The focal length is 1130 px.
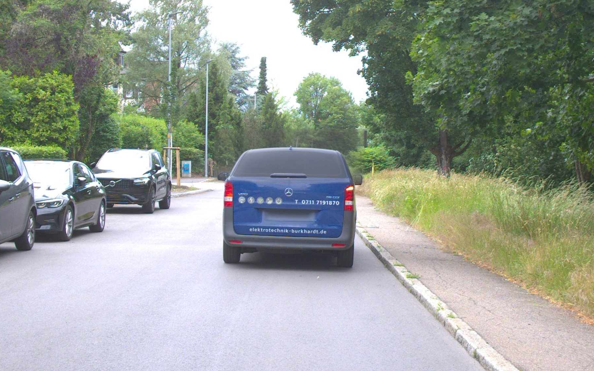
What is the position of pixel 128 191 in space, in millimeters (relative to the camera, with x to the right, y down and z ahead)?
(-4417, 160, 29476)

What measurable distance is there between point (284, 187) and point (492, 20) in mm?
3468

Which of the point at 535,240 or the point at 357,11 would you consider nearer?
the point at 535,240

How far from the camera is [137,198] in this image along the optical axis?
29801 millimetres

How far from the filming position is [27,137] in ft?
138

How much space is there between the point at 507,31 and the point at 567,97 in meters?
5.01

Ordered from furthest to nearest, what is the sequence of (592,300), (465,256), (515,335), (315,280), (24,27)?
1. (24,27)
2. (465,256)
3. (315,280)
4. (592,300)
5. (515,335)

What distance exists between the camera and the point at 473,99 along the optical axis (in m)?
17.2

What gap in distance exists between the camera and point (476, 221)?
60.8 feet

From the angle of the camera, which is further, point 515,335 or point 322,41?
point 322,41

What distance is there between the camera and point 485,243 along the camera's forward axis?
57.7 feet

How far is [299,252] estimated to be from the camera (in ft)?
48.5

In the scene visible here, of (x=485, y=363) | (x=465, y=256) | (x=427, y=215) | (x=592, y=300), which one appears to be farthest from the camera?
(x=427, y=215)

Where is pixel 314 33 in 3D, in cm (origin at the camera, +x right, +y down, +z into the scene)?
(89, -758, 5648)

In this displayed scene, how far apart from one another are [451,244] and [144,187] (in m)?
11.9

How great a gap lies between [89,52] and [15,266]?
31203 mm

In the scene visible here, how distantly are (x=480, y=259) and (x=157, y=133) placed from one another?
50464mm

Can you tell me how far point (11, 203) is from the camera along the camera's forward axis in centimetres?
1560

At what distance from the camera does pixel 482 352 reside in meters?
8.63

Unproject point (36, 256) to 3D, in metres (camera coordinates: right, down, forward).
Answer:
(-3.77, 1.03, 16.31)

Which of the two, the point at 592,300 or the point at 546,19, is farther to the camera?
the point at 546,19

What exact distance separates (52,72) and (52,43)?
1138 millimetres

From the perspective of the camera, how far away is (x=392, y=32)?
50.8m
